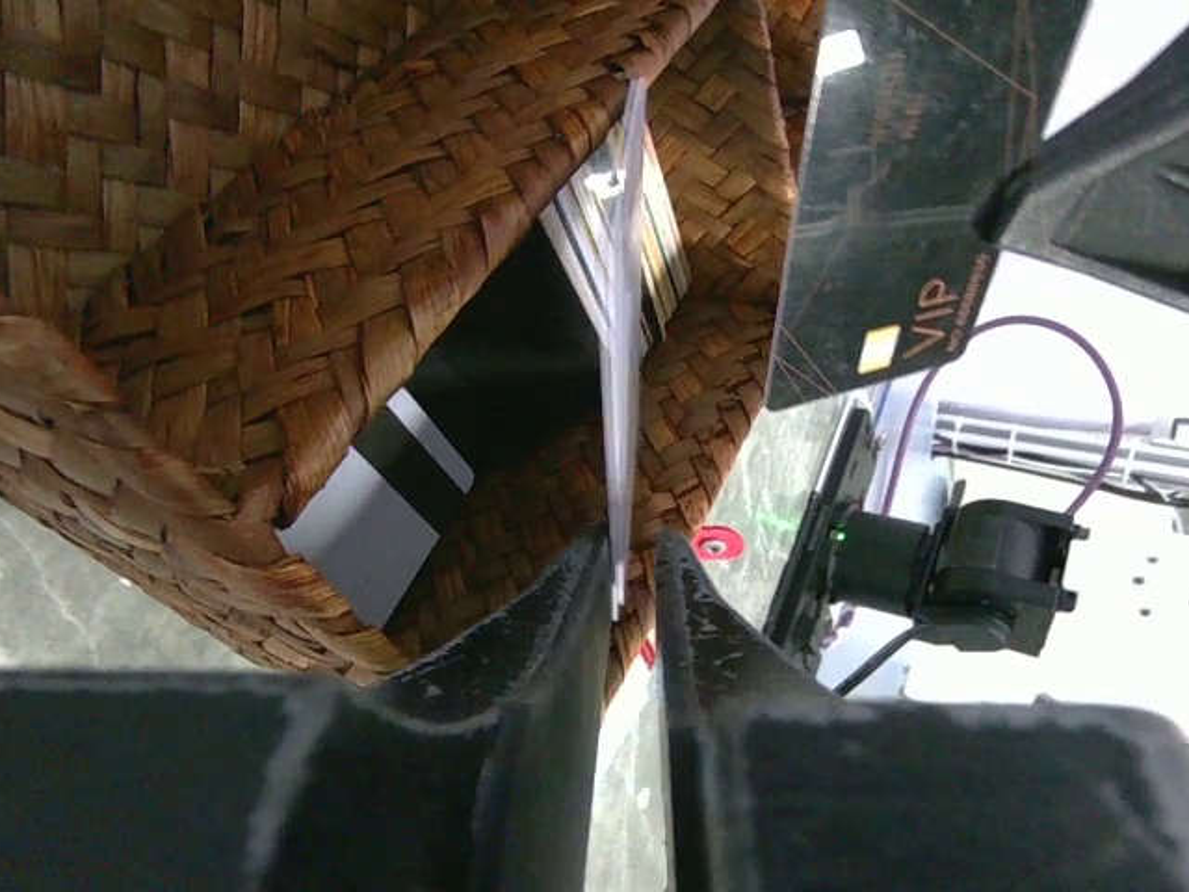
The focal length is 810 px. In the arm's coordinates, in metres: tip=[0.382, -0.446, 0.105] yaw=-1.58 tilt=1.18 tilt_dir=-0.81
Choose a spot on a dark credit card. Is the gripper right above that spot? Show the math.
Dark credit card: pixel (939, 69)
Spot straight below the gripper: (372, 495)
Gap right in the picture ≈ 0.029 m
Gap up in the picture ≈ 0.084 m
Picture right, in the arm's axes = (cos(yaw), sin(yaw)) = (cos(-1.58), sin(-1.58)) = (-0.009, -1.000)
Picture up, in the arm's axes = (-sin(yaw), cos(yaw)) = (1.000, -0.009)
Move = gap right * picture right + gap up * picture up = 0.029 * (-0.009, -1.000) + 0.084 * (1.000, -0.009) = (0.084, -0.030) m
Goal = tip + move = (0.382, -0.446) + (0.084, -0.030) = (0.466, -0.476) m
Length of the move = sqrt(0.084^2 + (-0.030)^2) = 0.089 m
Lined up (within 0.02 m)? 0.089 >= 0.02, so no
